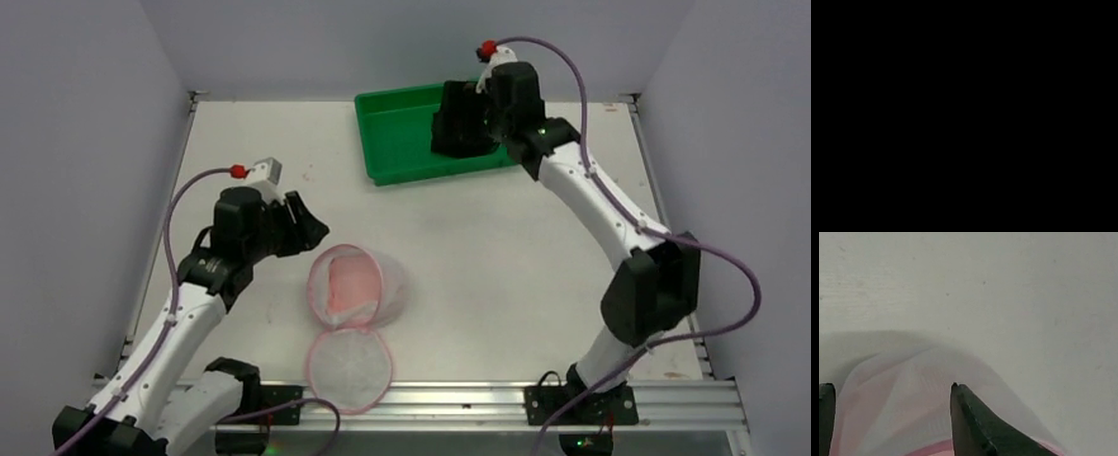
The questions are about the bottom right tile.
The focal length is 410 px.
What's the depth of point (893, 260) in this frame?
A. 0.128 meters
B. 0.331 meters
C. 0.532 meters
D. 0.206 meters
B

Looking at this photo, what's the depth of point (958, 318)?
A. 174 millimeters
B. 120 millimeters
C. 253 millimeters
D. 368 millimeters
D

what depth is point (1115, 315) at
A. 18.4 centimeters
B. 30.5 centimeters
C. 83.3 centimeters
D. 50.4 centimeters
D

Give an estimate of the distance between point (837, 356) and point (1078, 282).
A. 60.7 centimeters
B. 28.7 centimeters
B

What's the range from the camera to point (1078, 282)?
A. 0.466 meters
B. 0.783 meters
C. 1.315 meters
A

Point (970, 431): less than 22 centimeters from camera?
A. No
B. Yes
B

